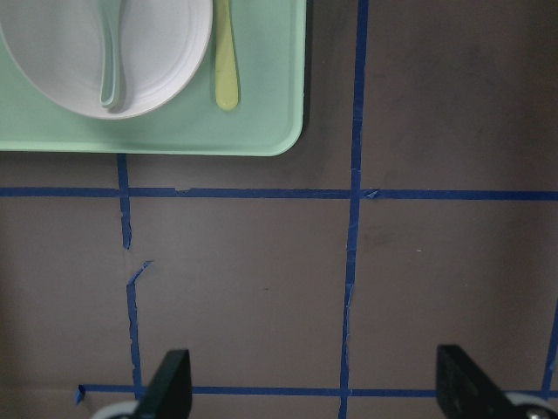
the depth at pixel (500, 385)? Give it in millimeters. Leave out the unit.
479
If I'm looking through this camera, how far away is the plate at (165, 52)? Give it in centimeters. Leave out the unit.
39.0
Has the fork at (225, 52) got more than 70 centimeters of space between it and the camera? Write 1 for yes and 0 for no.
0
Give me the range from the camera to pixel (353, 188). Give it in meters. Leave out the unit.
0.426
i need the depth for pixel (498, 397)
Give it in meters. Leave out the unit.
0.111
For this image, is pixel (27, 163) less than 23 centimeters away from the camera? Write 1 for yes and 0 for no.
0
